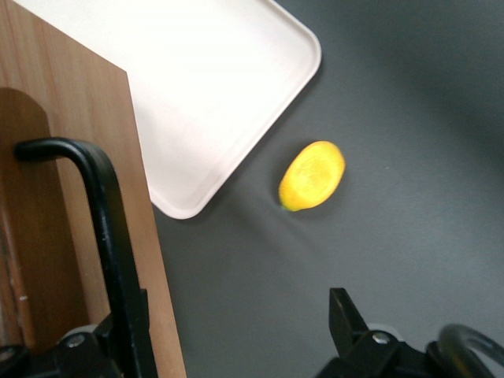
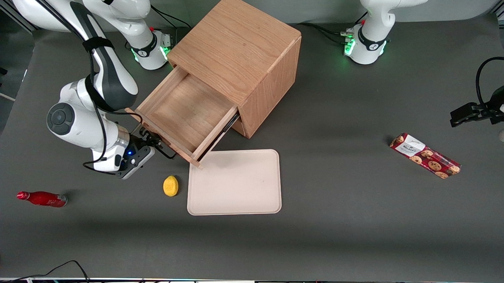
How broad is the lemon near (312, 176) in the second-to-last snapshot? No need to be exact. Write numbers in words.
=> Fifty-six millimetres.
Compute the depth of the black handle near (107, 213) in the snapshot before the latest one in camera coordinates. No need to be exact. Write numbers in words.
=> One hundred eight millimetres.
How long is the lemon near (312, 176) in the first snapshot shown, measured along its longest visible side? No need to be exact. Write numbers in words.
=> Eighty-six millimetres.
